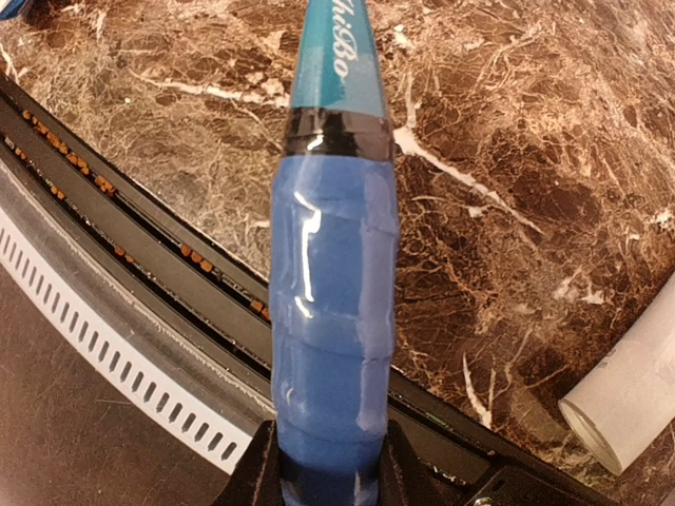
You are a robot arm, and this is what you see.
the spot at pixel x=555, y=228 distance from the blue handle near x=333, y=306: 18.6 cm.
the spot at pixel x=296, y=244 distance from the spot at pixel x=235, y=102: 16.7 cm.
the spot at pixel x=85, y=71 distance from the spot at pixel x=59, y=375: 23.3 cm.
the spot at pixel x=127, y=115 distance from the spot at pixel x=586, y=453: 41.0 cm.
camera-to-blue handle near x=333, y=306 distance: 6.9 cm.
